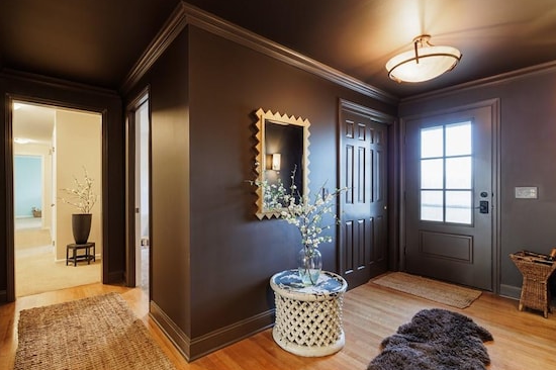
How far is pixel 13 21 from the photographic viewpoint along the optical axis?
6.96 ft

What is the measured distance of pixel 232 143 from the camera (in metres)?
2.28

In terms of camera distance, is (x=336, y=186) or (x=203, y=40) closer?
(x=203, y=40)

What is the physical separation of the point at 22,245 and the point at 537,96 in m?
8.83

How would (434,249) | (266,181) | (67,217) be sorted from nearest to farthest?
(266,181) → (434,249) → (67,217)

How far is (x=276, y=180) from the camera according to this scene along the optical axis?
2.54 meters

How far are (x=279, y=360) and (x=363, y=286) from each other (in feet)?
6.01

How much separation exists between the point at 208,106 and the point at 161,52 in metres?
0.79

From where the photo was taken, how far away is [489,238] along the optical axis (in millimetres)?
3350

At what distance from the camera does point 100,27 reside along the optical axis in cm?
221

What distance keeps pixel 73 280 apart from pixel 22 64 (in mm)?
2597

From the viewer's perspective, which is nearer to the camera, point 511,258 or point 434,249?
point 511,258

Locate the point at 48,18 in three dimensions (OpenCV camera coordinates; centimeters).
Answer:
(-169, -122, 209)

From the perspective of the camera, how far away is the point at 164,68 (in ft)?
8.06

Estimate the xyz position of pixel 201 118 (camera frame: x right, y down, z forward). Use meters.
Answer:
(-0.57, -0.49, 2.11)

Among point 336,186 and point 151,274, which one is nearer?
point 151,274

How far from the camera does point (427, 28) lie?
2318 mm

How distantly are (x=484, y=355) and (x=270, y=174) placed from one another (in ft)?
6.76

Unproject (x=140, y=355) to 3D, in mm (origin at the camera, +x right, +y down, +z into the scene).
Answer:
(-1006, 1240, 2023)

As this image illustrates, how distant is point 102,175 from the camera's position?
355 centimetres

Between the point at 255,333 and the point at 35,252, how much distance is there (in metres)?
5.21

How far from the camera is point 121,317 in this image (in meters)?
2.60

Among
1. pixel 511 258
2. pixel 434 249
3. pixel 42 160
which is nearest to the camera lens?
pixel 511 258
